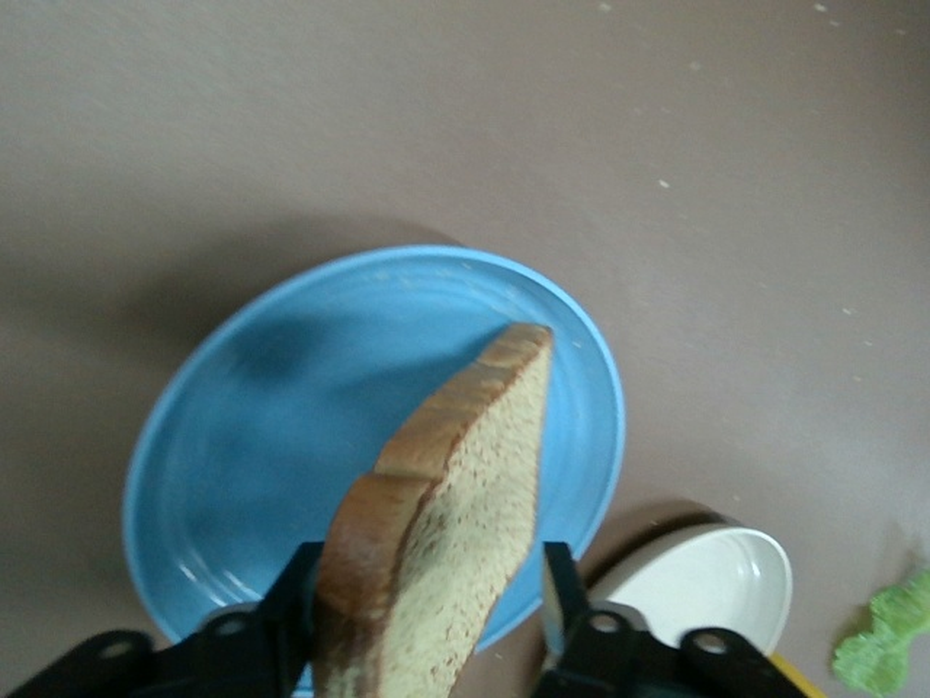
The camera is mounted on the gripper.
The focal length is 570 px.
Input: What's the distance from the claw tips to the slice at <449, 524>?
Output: 37 mm
